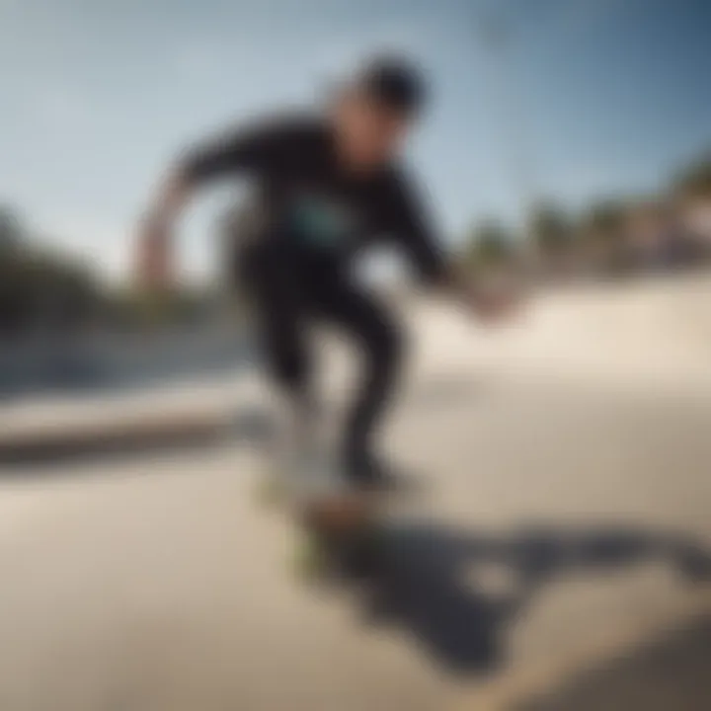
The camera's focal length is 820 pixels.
distance camera to the black shoe at pixel column 373, row 475 = 8.8ft
the black pants - width = 1.3ft
object width the black cap = 0.5ft
width (the black shoe at pixel column 373, row 475) = 0.3ft
